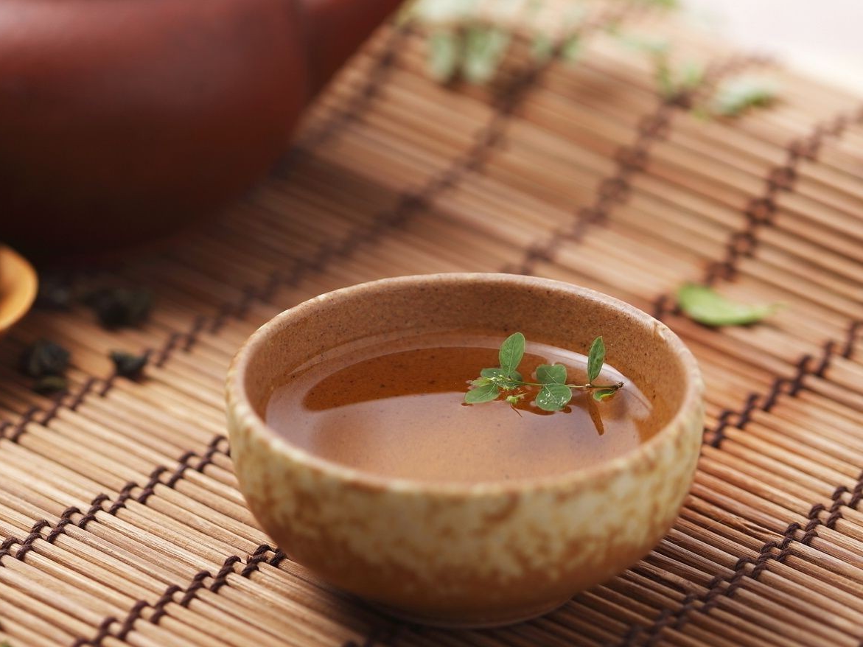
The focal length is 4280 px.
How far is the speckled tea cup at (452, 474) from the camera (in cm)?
61.1
